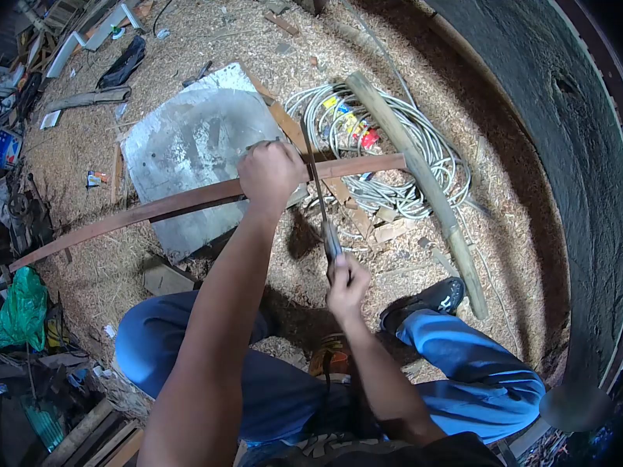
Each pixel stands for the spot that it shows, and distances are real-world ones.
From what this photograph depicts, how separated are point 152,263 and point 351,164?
2.081ft

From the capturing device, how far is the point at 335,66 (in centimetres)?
56.3

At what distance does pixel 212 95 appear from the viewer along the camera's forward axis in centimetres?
38.9

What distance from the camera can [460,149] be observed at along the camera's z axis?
0.519m

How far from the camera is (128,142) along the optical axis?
14.79 inches

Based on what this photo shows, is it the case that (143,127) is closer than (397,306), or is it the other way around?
(143,127)

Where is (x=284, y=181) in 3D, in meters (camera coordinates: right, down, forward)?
(-0.041, -0.081, 0.366)

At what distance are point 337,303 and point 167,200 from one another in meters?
0.353

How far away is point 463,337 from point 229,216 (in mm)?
549

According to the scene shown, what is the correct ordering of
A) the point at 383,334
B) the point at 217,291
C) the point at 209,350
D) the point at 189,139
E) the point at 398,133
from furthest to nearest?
the point at 383,334
the point at 398,133
the point at 189,139
the point at 217,291
the point at 209,350

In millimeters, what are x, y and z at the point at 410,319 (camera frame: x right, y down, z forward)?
(255, 218, 549)

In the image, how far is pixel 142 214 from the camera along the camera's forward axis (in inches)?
14.97

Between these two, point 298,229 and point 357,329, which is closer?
point 357,329

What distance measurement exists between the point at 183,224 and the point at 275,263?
0.292 m

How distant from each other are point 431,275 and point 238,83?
681 millimetres

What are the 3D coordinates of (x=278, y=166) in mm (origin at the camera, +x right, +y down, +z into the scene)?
(-50, -102, 354)

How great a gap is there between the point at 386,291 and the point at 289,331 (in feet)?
0.988

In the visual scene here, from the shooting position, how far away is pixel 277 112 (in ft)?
1.883

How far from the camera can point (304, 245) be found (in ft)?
2.064

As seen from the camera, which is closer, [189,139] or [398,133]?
[189,139]

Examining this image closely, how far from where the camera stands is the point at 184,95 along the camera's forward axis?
0.381m

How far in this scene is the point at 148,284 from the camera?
0.634m

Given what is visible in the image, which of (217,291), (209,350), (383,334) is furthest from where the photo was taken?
(383,334)
